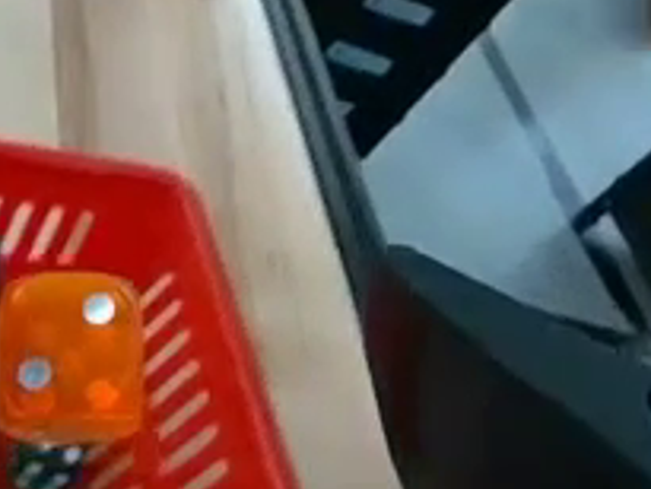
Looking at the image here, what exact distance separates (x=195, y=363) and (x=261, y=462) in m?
0.027

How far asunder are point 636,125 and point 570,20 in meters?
0.472

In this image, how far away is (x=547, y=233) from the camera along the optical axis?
91.40 inches

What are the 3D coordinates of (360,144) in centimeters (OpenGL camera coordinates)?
(2.1, 7.0, -73.6)

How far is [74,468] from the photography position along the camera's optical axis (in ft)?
0.711

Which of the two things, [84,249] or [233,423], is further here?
[84,249]

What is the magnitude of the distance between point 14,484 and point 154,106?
157 millimetres

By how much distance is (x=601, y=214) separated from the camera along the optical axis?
2.492 m

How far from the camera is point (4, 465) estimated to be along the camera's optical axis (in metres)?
0.211

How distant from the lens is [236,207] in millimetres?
324

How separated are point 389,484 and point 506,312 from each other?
0.203m

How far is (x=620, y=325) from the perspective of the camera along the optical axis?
2236 millimetres

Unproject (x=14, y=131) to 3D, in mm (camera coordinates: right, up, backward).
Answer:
(-90, 32, -288)

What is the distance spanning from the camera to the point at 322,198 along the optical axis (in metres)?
0.355

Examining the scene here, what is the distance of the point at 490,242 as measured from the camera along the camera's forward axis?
7.111 ft

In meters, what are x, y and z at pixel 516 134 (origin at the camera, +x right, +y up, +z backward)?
(0.431, 0.264, -2.564)

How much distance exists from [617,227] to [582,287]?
281 mm

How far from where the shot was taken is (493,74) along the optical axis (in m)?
2.747

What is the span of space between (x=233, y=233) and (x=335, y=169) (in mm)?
69
